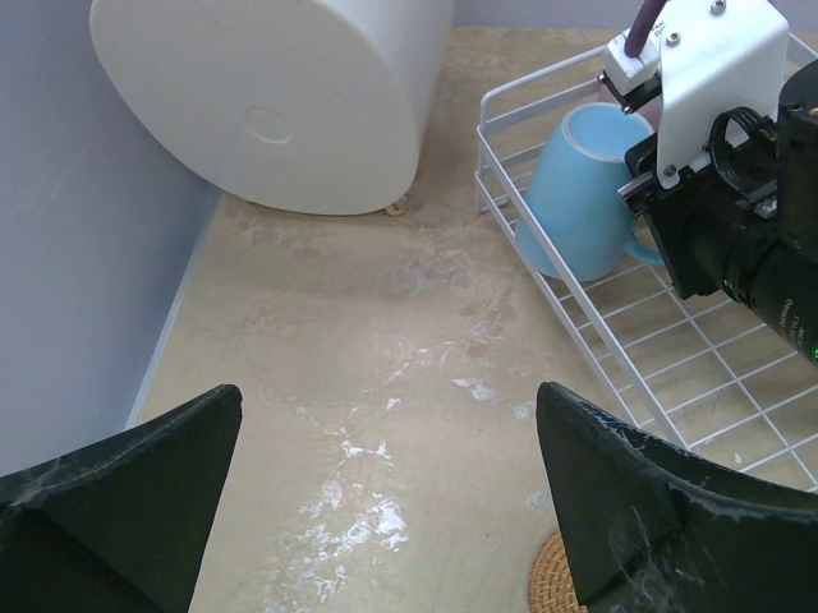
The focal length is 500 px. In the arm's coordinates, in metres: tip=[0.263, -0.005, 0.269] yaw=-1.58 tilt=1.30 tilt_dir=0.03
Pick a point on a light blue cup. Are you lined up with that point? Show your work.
Light blue cup: pixel (580, 171)
Going straight down, the gripper lands at: (438, 495)
Error right in the image ≈ 0.102 m
Error up in the image ≈ 0.173 m
Image right, in the arm's axes = (cos(yaw), sin(yaw)) = (cos(-1.58), sin(-1.58)) = (-0.009, -1.000)
Image up, in the arm's axes = (-sin(yaw), cos(yaw)) = (1.000, -0.009)
Move = error right * image right + error up * image up = 0.102 * (-0.009, -1.000) + 0.173 * (1.000, -0.009) = (0.172, -0.104) m
Goal = tip + move = (0.263, -0.005) + (0.172, -0.104) = (0.435, -0.109) m
Length of the move = sqrt(0.172^2 + (-0.104)^2) = 0.201 m
Lined up (within 0.02 m)? 0.201 >= 0.02, so no
